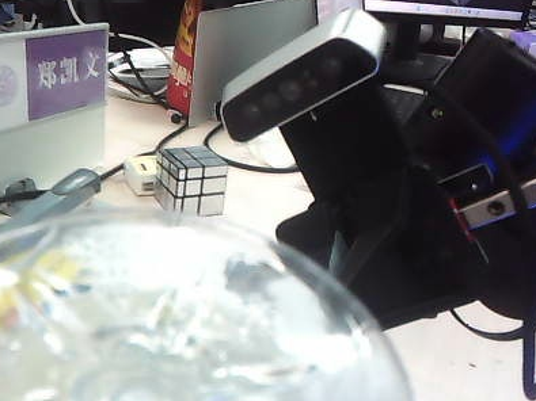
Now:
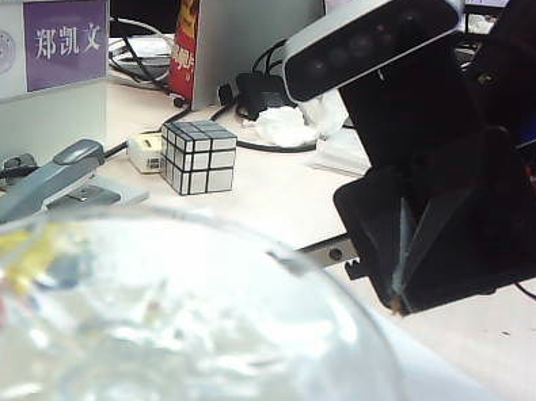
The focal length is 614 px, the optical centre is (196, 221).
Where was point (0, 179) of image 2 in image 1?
[2, 203]
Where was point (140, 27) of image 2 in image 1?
[139, 42]
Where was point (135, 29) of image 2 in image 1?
[134, 43]
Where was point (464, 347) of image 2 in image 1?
[432, 379]
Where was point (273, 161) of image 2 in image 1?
[264, 182]
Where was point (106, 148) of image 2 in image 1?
[104, 171]
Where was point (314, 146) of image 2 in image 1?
hidden
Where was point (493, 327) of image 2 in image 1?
[460, 359]
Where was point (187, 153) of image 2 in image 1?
[180, 180]
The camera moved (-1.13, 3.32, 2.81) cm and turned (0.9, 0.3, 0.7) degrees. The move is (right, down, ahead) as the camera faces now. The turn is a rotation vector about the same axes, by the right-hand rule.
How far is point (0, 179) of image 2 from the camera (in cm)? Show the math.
Same point in image 1: (2, 203)
Lens distortion: small
With the camera's turn undone = (2, 203) rotated by (-0.9, -0.3, -0.7) degrees = (-2, 215)
Shift in y = 215 - 179 = 36 px
Pixels from centre = 215 - 221 = -6 px
Depth = (focal length × move down - pixels from centre × move ahead) / shift = (614 × 3.32 - (-6) × 2.81) / 36 = (2038.48 - (-16.86)) / 36 = 2055.34 / 36 = 57.1 cm
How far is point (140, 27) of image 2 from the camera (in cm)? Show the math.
Same point in image 1: (139, 42)
Lens distortion: small
With the camera's turn undone = (139, 42) rotated by (-0.9, -0.3, -0.7) degrees = (134, 53)
Shift in y = 53 - 27 = 26 px
Pixels from centre = 53 - 221 = -168 px
Depth = (focal length × move down - pixels from centre × move ahead) / shift = (614 × 3.32 - (-168) × 2.81) / 26 = (2038.48 - (-472.08)) / 26 = 2510.56 / 26 = 96.6 cm
